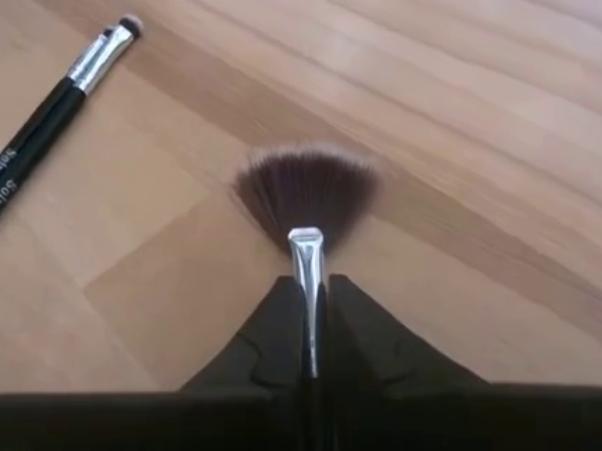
(1) Which of these two is further from the camera: point 59,149, point 13,36?
Solution: point 13,36
(2) Next: point 468,167 or point 106,43, which is closer to the camera?
Solution: point 468,167
(3) Are the camera and the fan brush seen at 303,196 less than 9.4 inches apart? Write 1 for yes and 0 for no.
Solution: 1
(4) I need to know which of point 340,247 and point 262,121 is farther from the camera.
Solution: point 262,121
(5) How far does the camera sit from point 294,176? (Unit: inches) Digits only.
Solution: 5.0
(6) How far off is point 340,247 from the fan brush seen at 303,196? (Unit: inches) Digits only.
Solution: 0.7
(7) How far from point 294,176 is point 13,36? (Unit: inches) Digits only.
Solution: 5.2
(8) Length of the straight line joining point 106,43 and point 468,167? (Unit: inches) Digits only.
Solution: 5.1
